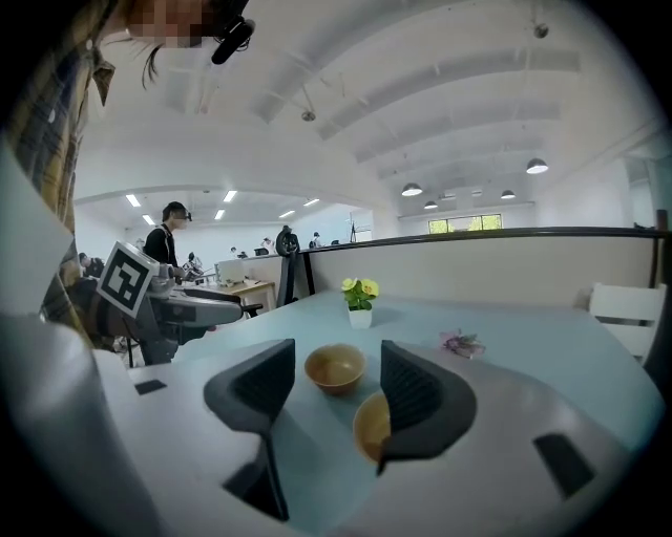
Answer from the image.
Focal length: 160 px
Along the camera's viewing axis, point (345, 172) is 399.7 centimetres out.
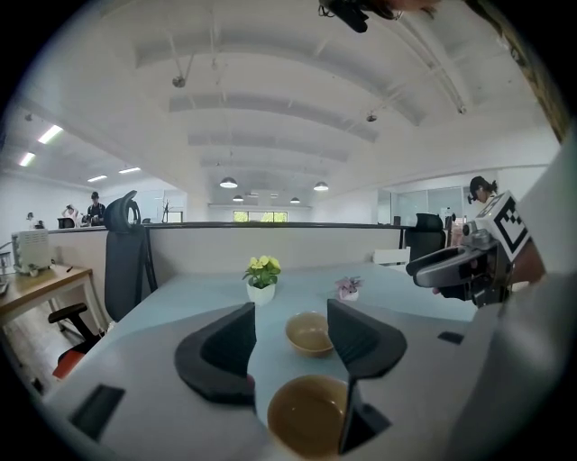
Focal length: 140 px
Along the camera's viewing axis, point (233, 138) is 336.0 centimetres out.
